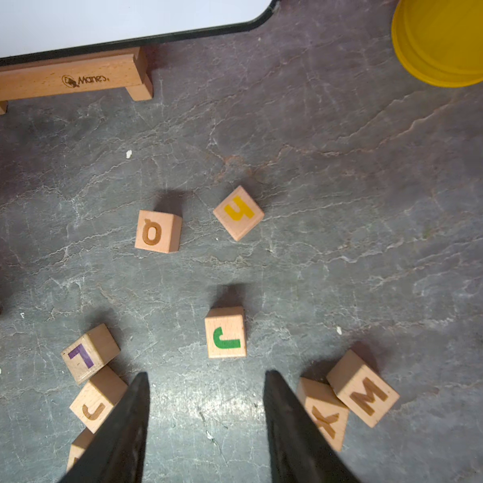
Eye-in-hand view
> To line the light-wood letter block at (360,388) up vertically with the yellow pail in the picture, must the light-wood letter block at (360,388) slide to the left?
No.
> Viewing this photo the right way up, on which side of the light-wood letter block at (360,388) does the yellow pail appear: right or left?
Right.
> Would someone who claims the wooden stand at (113,69) lies left of the image centre be mistaken?
No.
